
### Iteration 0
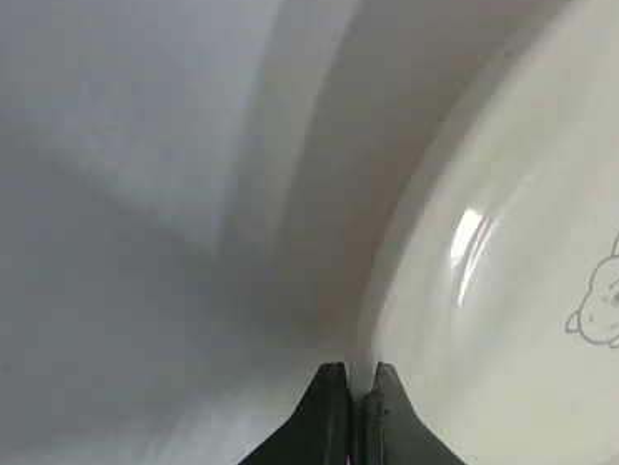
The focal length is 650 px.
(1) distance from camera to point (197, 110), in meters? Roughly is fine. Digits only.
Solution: 0.11
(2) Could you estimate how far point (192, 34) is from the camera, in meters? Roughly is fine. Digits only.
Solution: 0.11
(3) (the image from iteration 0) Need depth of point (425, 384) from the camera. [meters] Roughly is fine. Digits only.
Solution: 0.16
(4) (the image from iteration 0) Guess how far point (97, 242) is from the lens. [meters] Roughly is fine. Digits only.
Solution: 0.11

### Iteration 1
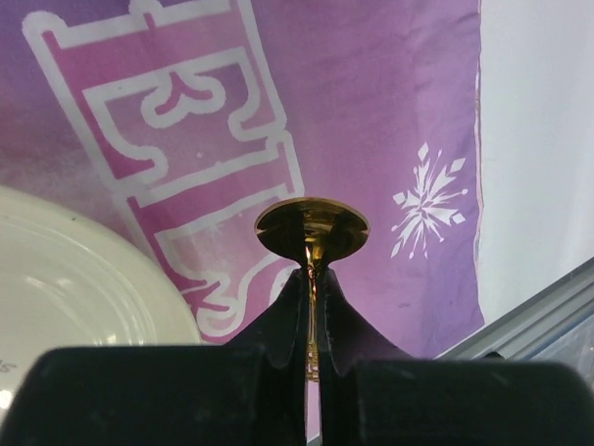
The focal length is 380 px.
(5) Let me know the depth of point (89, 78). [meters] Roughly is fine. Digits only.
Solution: 0.13
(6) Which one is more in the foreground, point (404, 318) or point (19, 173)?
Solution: point (19, 173)

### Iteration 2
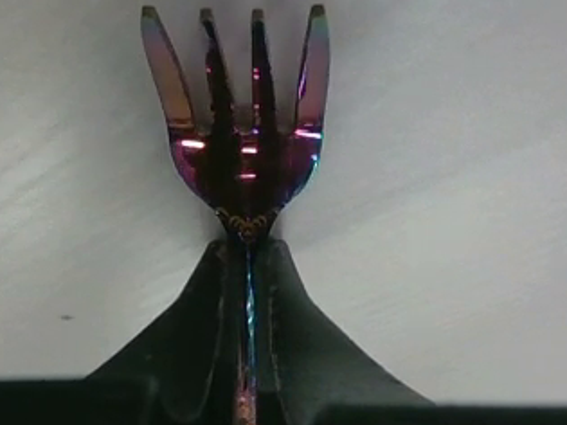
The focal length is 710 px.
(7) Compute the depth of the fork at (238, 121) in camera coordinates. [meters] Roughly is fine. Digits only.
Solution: 0.12
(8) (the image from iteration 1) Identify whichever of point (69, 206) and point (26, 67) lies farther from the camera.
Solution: point (69, 206)
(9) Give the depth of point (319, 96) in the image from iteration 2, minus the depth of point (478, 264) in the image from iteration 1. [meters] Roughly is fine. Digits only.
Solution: -0.17
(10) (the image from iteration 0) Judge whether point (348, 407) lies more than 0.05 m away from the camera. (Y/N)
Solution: Y
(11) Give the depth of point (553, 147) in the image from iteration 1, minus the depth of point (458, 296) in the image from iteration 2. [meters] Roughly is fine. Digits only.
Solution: 0.09
